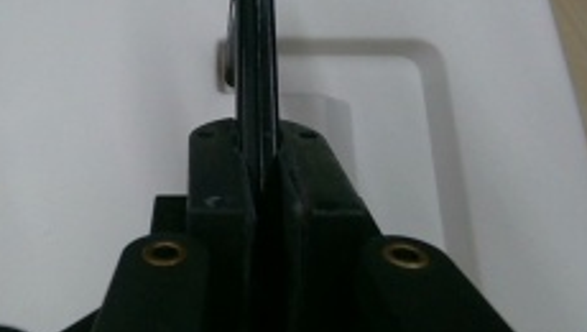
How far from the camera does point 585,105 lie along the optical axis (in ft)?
1.401

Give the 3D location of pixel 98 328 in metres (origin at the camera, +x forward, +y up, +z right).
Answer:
(0.057, -0.017, -0.020)

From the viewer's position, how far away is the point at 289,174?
8.7cm

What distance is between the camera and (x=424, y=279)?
70mm

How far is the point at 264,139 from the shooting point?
3.89 inches

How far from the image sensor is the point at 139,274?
0.066 metres

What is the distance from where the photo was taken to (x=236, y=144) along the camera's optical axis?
0.100 m

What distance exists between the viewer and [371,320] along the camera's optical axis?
0.070 meters

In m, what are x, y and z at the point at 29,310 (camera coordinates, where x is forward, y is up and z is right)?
(0.139, -0.038, -0.069)

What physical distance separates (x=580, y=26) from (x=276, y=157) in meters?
0.430

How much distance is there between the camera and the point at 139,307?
0.061 meters

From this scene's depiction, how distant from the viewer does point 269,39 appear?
110 mm

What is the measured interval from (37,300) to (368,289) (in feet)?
0.347

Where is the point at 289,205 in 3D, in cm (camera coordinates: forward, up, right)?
(8.3, -0.6, -0.1)
